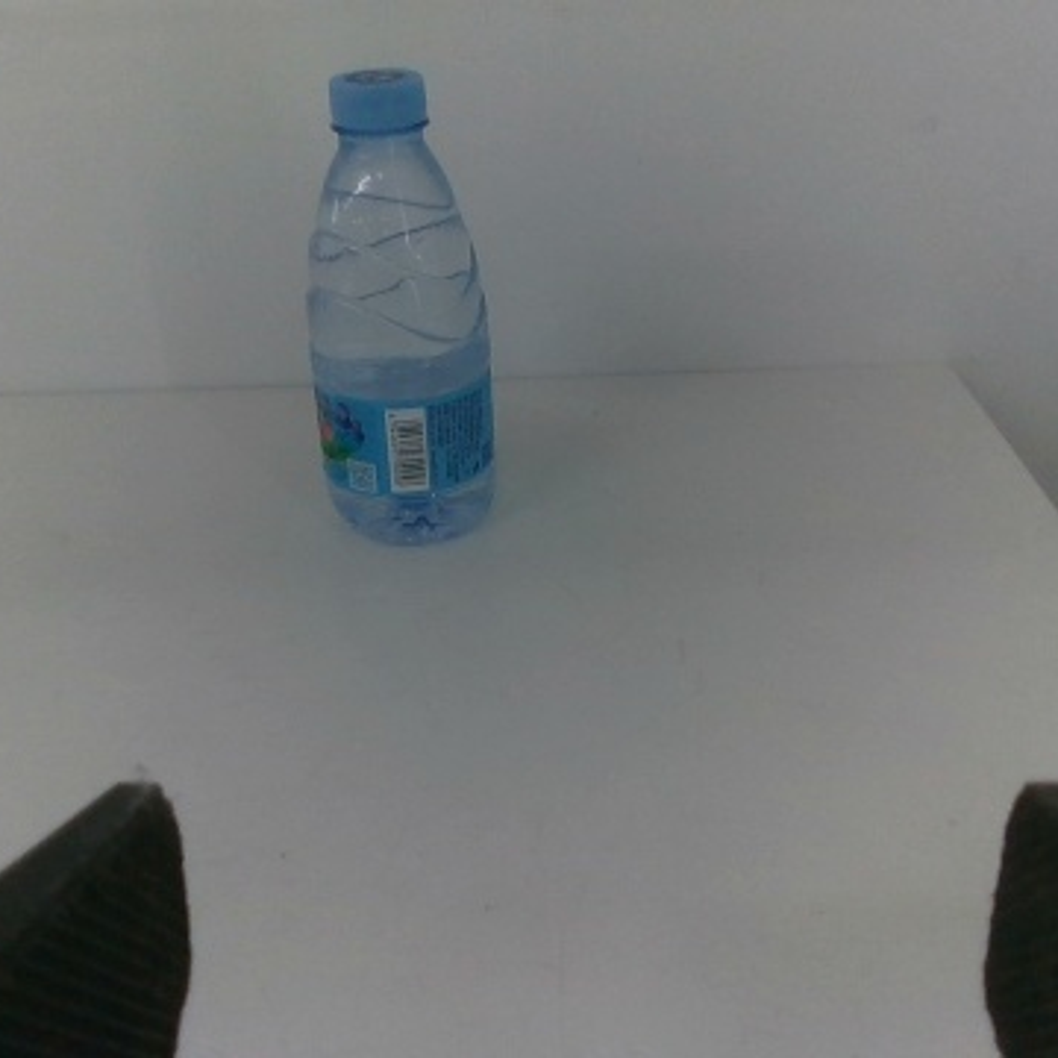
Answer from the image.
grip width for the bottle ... 6 cm
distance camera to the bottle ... 46 cm
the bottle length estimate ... 17 cm
